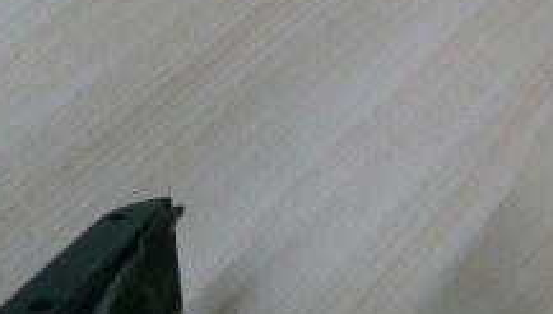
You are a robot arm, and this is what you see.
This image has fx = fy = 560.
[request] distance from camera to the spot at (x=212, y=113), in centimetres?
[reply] 13.8
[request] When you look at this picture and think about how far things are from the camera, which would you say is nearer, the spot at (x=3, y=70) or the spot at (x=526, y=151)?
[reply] spot at (x=526, y=151)
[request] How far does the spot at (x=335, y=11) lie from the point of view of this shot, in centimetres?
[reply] 14.8
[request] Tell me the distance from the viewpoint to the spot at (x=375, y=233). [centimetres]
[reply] 12.2
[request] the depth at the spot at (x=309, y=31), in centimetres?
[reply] 14.6
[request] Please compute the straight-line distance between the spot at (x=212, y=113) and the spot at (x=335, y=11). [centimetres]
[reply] 4.3
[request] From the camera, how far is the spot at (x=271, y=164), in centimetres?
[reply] 13.1
